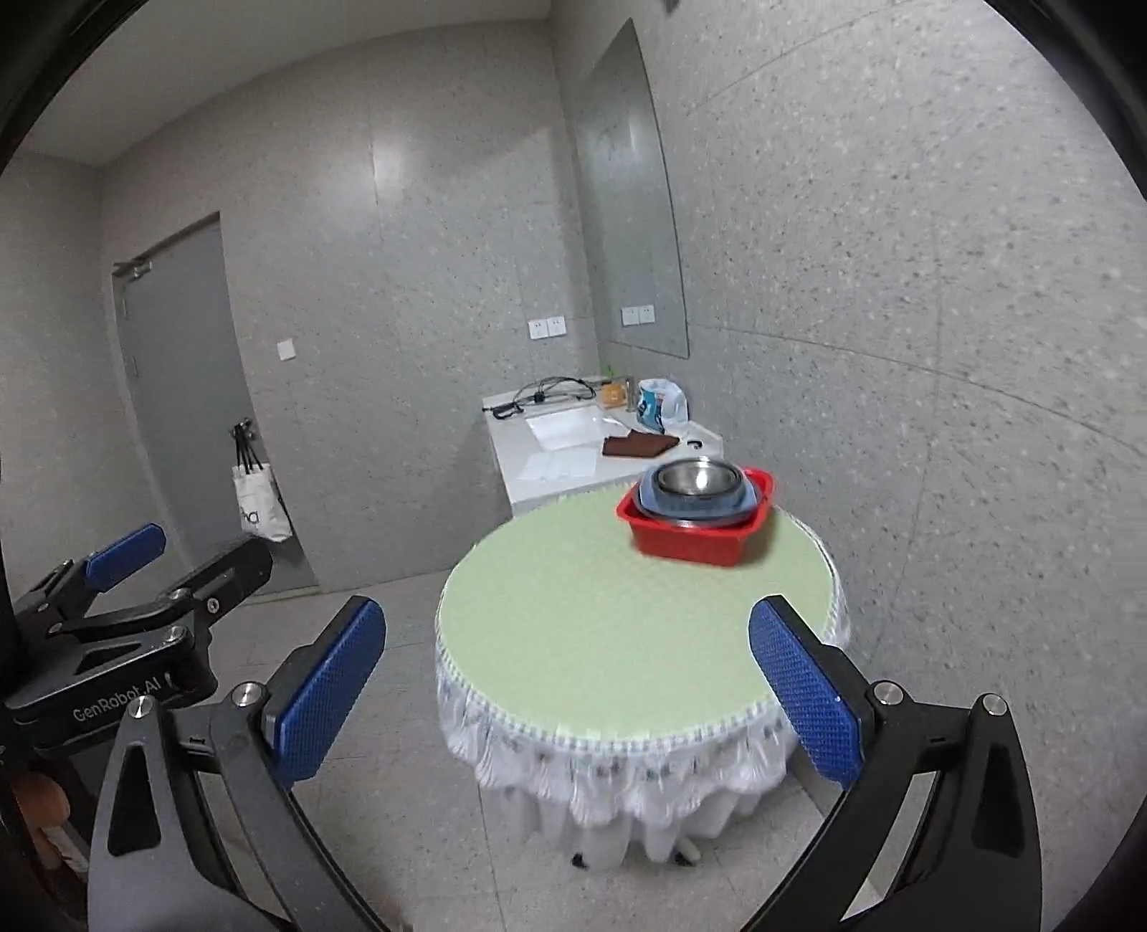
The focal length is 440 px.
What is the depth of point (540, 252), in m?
1.88
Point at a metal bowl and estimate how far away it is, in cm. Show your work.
Pixel: (699, 477)
Edges: (653, 477), (744, 477)
Apparent size = 744 - 653 = 91 px
Real size: about 14.6 cm
Distance = focal length * real size / apparent size = 440 * 14.6 / 91 = 70.6 cm
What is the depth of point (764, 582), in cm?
58.0
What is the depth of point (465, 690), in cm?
50.5
